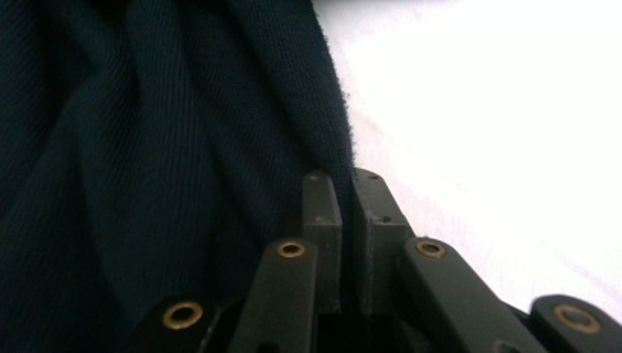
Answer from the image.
The 3D distance between the surface at (x=122, y=128) and the surface at (x=580, y=186) comes to 0.159 m.
Weighing the surface at (x=376, y=34) against the surface at (x=58, y=151) for camera distance, the nearer is the surface at (x=58, y=151).
The real-world distance between the surface at (x=123, y=279) and the surface at (x=376, y=34) is approximately 0.135 m.
From where the picture was taken, the surface at (x=122, y=128) is about 0.100 m away.
Comparing the surface at (x=28, y=341) with the surface at (x=580, y=186), the nearer to the camera is the surface at (x=28, y=341).
Along the camera's viewing axis, the surface at (x=227, y=105) is 0.115 m out.
